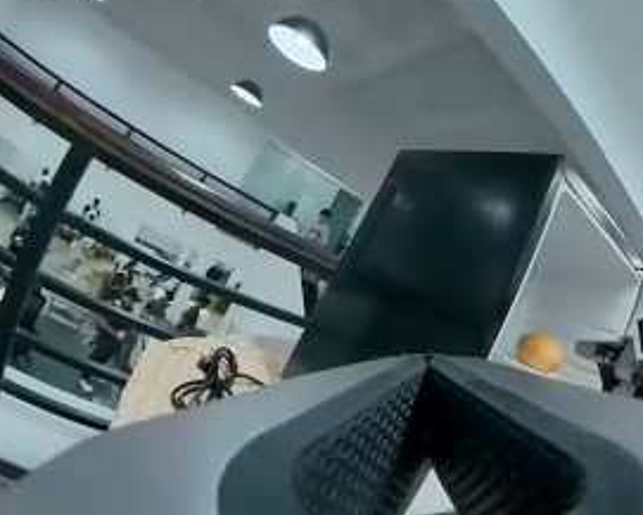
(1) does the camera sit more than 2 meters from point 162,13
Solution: Yes.
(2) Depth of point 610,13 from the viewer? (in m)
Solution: Roughly 1.37 meters.
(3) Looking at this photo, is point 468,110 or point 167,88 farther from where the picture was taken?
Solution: point 167,88
